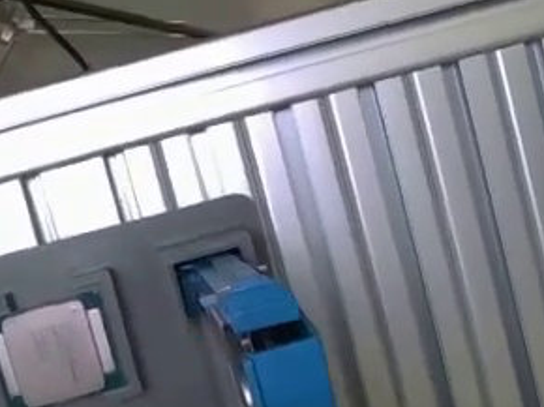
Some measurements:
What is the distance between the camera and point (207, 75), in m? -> 0.346 meters
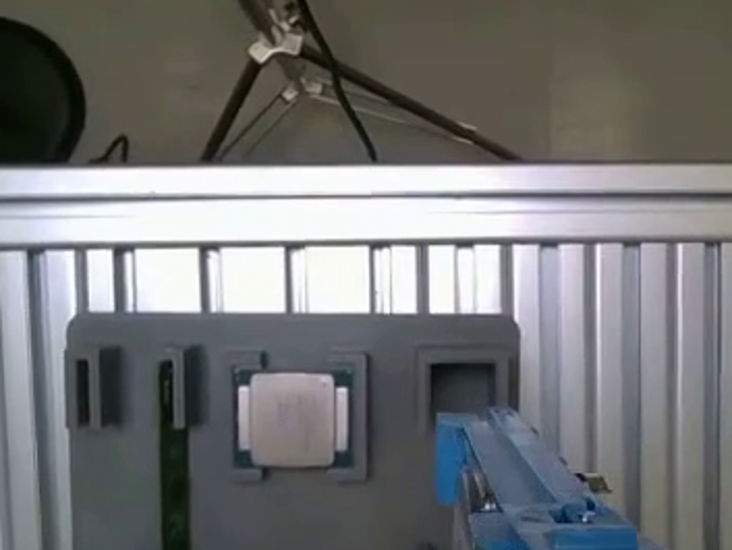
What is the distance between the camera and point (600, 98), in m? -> 1.229 meters
